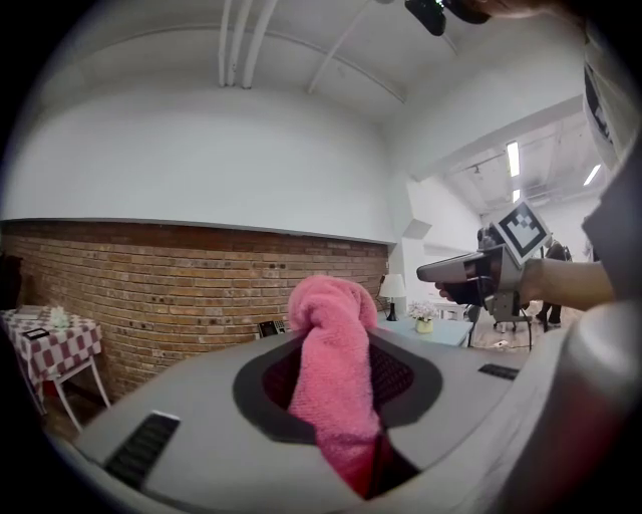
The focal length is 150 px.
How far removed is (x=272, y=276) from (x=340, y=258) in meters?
0.55

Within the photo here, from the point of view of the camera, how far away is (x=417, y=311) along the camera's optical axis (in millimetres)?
754

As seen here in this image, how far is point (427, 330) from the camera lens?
2.338 ft

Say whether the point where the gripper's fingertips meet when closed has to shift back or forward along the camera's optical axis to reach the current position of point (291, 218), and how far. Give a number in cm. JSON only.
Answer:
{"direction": "forward", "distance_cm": 82.0}

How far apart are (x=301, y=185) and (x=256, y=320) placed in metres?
0.95

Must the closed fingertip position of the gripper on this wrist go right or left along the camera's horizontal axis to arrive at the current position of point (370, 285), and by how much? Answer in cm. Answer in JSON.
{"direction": "right", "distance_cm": 38.0}

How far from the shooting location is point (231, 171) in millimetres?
783

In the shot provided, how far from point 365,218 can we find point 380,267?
0.50m

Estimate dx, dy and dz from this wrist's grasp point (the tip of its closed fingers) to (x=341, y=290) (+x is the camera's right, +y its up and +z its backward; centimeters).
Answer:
(0.3, 2.6, -0.2)

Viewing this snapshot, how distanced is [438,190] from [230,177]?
2810 millimetres

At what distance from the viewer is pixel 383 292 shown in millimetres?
1044

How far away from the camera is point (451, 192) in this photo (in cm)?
241.3

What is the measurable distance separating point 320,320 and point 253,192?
965mm

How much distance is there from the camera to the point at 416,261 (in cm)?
138.7

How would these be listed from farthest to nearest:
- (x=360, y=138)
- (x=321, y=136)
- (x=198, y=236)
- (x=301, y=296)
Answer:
(x=360, y=138), (x=321, y=136), (x=198, y=236), (x=301, y=296)

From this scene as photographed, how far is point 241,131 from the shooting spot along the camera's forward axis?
82.6cm

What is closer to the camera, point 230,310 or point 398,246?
point 230,310

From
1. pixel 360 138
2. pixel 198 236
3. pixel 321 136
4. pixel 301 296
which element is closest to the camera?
pixel 301 296

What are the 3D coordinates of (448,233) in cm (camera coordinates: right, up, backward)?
(188.8, 32.1, -197.5)

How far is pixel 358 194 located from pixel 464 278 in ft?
3.93

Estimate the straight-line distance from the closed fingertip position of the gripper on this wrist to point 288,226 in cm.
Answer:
87.1

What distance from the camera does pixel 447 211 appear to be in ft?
6.89

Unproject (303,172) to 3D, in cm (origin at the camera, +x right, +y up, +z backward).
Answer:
(-17.3, 59.3, -101.0)

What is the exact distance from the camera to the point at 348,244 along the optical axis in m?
1.27

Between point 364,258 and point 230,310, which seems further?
point 364,258

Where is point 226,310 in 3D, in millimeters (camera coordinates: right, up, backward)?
(-621, -349, -796)

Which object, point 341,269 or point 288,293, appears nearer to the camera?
point 288,293
